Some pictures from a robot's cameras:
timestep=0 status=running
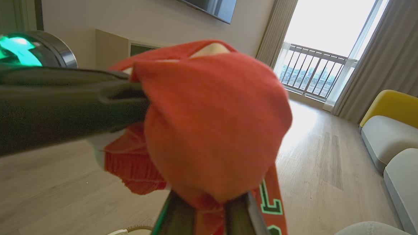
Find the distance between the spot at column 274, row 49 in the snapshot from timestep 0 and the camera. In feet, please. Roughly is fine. 10 feet
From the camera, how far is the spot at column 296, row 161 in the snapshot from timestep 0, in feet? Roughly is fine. 4 feet
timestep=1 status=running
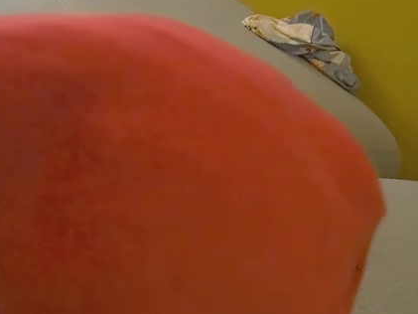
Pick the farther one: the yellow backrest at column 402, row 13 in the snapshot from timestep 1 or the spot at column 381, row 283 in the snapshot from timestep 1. the yellow backrest at column 402, row 13 in the snapshot from timestep 1
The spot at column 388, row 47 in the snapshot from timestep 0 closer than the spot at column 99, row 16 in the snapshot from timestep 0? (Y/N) N
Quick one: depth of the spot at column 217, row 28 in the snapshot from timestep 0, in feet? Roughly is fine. 7 feet
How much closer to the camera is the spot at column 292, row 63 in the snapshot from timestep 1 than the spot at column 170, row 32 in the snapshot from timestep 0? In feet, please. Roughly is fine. 3 feet
